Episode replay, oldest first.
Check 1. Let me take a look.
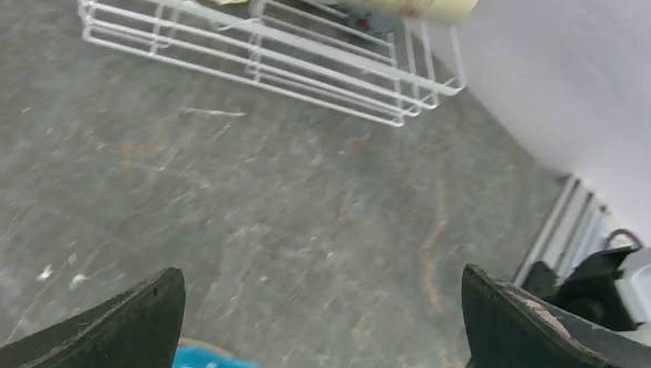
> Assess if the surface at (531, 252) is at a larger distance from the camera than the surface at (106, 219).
yes
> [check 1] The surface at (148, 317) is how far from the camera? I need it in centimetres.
11.6 cm
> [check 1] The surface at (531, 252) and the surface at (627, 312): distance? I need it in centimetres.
20.0 cm
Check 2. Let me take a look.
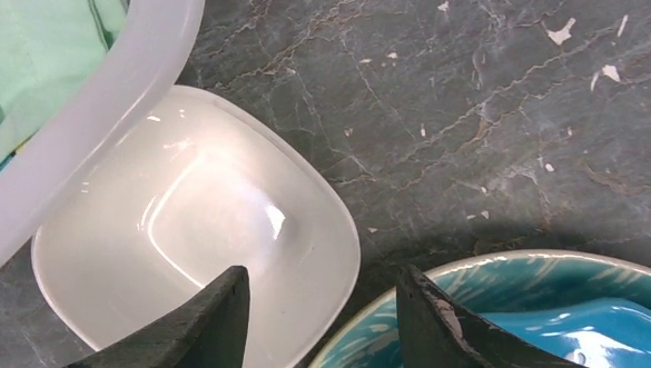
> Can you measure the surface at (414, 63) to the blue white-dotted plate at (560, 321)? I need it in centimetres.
11.1 cm
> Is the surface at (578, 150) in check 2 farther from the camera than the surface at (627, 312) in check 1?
no
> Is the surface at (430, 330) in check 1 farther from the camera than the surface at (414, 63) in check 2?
yes
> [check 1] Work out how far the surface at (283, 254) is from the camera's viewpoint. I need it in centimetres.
47.9 cm
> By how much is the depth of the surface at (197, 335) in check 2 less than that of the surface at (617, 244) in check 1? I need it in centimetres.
64.9 cm
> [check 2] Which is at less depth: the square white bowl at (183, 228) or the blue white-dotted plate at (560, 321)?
the blue white-dotted plate
